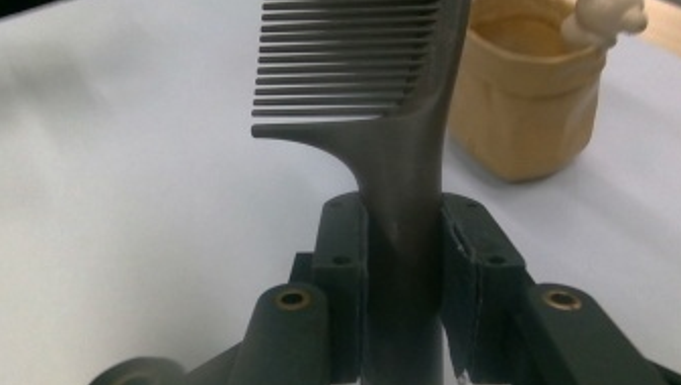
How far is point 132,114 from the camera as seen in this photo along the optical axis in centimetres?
33.6

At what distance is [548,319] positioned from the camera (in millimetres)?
63

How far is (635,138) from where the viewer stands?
0.259 m

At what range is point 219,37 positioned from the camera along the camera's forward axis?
1.290 ft

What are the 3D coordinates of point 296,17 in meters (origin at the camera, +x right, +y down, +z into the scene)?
(-0.009, -0.036, 0.092)

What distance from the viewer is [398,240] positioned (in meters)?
0.089

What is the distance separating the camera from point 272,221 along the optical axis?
0.831 feet

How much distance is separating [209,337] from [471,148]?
0.567ft

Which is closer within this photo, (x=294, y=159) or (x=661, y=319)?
(x=661, y=319)

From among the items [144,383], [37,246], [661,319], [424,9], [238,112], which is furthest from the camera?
[238,112]

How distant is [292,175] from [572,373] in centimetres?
23.3

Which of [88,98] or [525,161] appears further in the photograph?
[88,98]

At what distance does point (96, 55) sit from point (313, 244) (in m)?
0.295

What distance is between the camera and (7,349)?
224 millimetres

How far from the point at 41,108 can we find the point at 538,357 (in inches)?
15.94

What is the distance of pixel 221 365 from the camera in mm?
65

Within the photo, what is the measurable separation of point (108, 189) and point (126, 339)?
11.1 cm

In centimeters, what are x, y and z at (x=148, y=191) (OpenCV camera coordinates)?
(-12.0, 0.0, 28.2)

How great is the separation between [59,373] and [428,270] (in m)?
0.207

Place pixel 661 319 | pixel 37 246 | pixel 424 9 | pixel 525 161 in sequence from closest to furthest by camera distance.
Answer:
1. pixel 424 9
2. pixel 661 319
3. pixel 525 161
4. pixel 37 246

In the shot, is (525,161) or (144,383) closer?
(144,383)

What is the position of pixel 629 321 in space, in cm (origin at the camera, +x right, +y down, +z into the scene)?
(13.0, 5.8, 19.0)

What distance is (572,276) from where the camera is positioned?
20.8 centimetres
